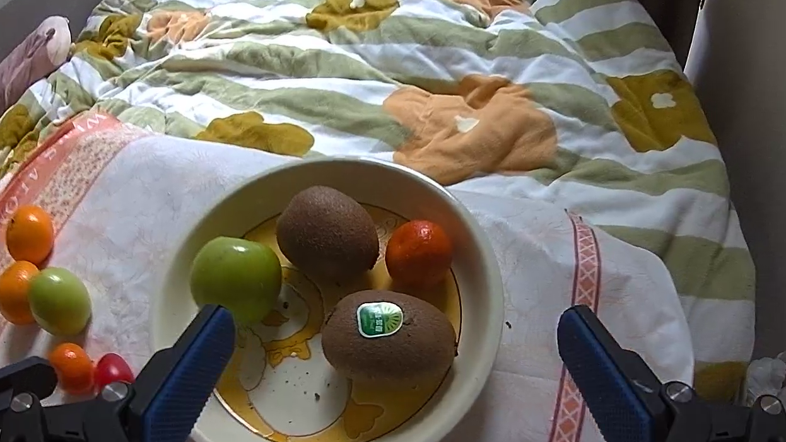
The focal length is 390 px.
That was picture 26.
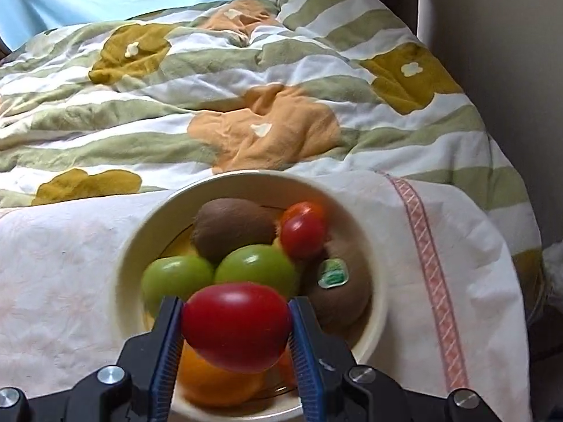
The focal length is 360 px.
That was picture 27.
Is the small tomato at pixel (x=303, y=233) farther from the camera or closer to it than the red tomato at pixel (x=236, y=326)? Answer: farther
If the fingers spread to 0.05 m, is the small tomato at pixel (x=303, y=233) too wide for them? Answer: no
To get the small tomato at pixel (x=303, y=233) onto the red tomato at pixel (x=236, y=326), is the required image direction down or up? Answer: down
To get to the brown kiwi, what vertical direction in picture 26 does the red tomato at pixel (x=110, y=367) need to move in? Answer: up
